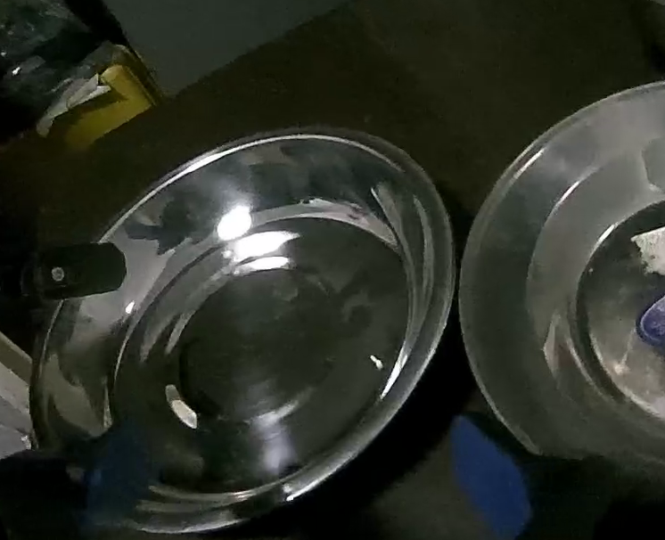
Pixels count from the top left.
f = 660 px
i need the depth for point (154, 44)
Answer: Depth: 957 mm.
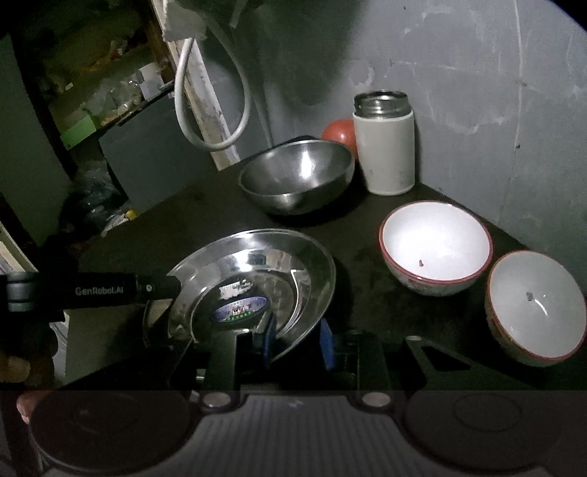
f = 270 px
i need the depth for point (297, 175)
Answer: Depth: 312 mm.
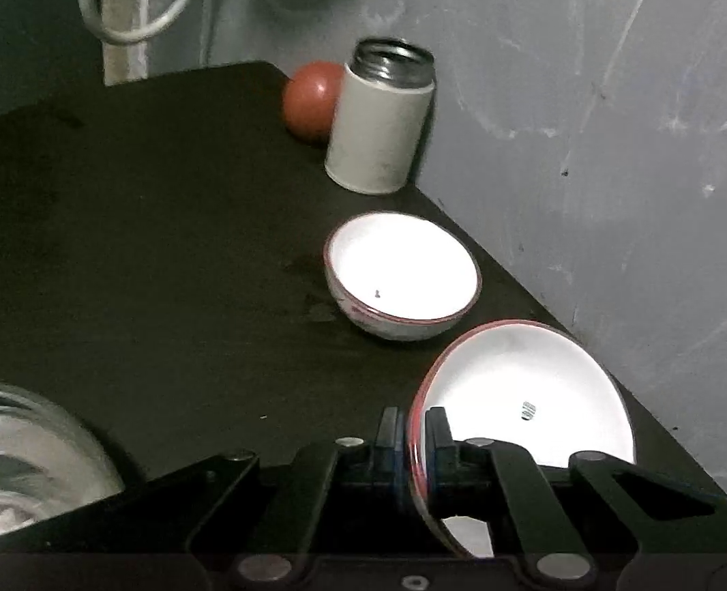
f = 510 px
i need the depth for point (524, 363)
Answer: Depth: 190 mm.
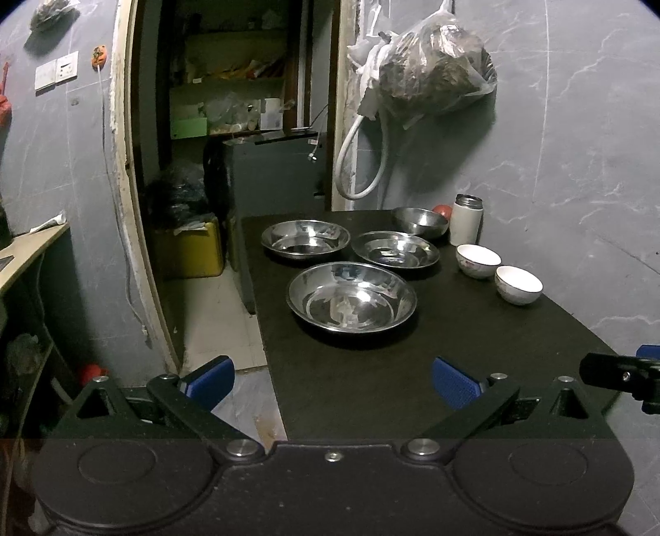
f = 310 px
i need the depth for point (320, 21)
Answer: Depth: 1279 mm.
